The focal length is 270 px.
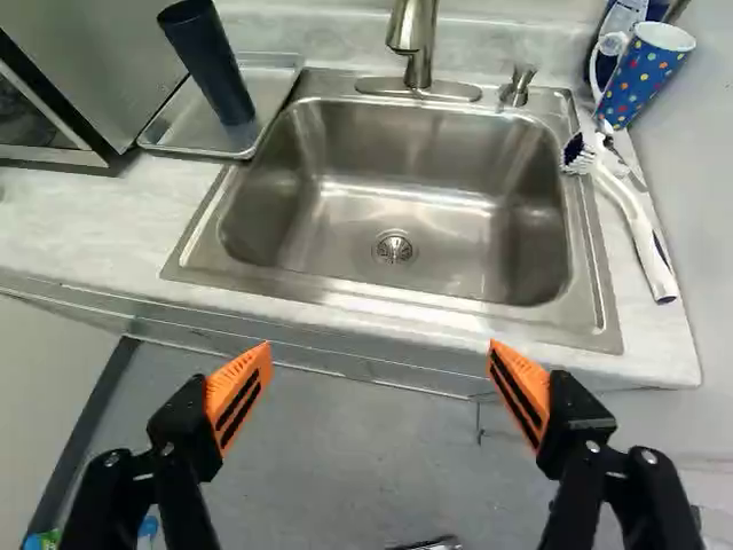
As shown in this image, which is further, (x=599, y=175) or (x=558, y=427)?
(x=599, y=175)

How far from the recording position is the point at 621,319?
0.350m

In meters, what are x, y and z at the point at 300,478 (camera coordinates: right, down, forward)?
(-0.286, 0.719, 1.017)

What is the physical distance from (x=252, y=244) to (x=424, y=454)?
99.5 centimetres

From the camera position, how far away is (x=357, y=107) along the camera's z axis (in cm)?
57.2

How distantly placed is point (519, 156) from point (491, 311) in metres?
0.391

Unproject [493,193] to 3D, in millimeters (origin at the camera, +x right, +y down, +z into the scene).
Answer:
(278, -223, 659)

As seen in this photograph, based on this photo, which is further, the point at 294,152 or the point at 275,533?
the point at 275,533

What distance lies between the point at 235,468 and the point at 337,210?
40.91 inches

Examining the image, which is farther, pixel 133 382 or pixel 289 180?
pixel 133 382

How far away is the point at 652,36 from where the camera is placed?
15.92 inches

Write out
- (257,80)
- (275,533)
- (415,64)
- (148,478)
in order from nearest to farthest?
(148,478), (415,64), (257,80), (275,533)

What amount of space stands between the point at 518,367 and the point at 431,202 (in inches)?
24.33

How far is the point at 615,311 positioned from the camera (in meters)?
0.354

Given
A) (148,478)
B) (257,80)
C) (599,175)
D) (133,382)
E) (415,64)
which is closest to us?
(148,478)

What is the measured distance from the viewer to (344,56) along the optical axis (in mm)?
603

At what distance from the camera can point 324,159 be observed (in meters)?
0.681

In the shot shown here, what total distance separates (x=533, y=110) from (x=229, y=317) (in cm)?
66.3

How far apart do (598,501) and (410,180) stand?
69.3 centimetres

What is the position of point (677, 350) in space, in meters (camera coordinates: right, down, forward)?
(0.372, 0.080, 0.331)

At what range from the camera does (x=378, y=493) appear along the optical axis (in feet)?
3.280

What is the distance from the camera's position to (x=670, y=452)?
0.337m

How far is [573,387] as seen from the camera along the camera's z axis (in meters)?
0.121
